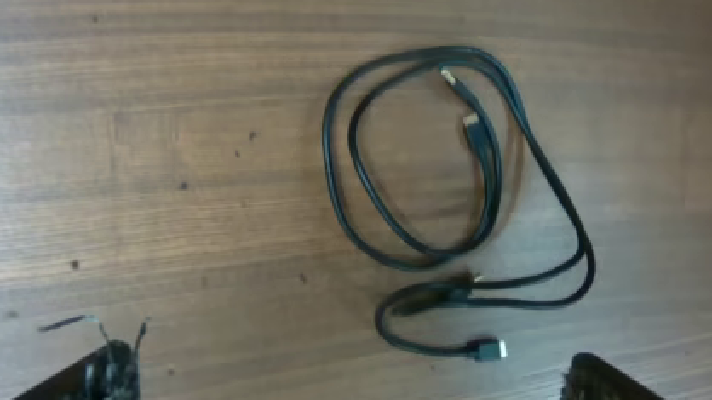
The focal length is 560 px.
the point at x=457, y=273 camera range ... 43 centimeters
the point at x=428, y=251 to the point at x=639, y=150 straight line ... 22 centimeters
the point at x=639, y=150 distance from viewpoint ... 48 centimeters
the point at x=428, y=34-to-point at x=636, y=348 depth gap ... 8 centimeters
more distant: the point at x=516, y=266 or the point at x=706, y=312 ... the point at x=706, y=312
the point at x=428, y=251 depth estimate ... 41 centimeters
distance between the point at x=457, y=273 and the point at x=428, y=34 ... 18 centimeters
